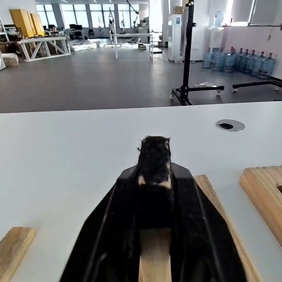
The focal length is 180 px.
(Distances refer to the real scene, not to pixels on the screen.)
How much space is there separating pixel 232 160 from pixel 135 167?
0.721 feet

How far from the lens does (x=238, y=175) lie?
224 mm

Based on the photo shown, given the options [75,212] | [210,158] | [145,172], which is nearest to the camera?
[145,172]

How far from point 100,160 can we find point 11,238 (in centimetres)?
13.1

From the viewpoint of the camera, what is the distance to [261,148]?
269 mm

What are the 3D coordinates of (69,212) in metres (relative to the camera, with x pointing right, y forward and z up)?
(-0.078, 0.200, -0.079)

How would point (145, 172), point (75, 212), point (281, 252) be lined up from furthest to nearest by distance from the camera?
point (75, 212)
point (281, 252)
point (145, 172)

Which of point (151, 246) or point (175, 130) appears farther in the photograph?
point (175, 130)

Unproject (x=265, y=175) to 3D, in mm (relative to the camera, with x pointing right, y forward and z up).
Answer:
(139, 184, -39)

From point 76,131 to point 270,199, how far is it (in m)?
0.315

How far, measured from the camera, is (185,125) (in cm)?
34.3

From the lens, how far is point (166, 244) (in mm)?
67

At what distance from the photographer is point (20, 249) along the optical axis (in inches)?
6.53

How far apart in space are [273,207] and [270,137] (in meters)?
0.182

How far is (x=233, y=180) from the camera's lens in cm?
21.9

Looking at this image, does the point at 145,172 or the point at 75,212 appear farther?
the point at 75,212

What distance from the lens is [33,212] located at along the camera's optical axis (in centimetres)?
20.4

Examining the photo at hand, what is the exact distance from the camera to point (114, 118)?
37.9cm

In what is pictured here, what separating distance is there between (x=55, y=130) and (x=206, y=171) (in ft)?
0.916

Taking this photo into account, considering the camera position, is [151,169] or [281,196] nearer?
[151,169]

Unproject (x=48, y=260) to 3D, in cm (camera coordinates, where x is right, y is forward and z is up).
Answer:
(-8.2, 16.0, -10.6)

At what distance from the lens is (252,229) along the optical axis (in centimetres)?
16.4

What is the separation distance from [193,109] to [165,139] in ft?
1.110
